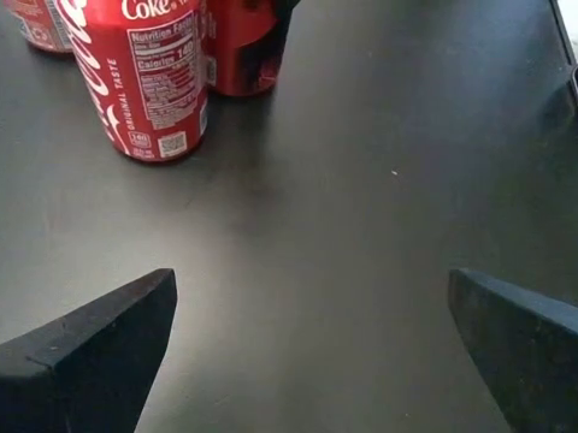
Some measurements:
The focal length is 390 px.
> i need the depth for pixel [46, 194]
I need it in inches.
8.9 in
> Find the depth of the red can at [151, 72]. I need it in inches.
7.0 in
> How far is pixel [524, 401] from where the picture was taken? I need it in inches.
3.1 in
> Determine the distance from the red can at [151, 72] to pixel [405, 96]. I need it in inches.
8.1 in
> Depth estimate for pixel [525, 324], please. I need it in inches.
3.1 in
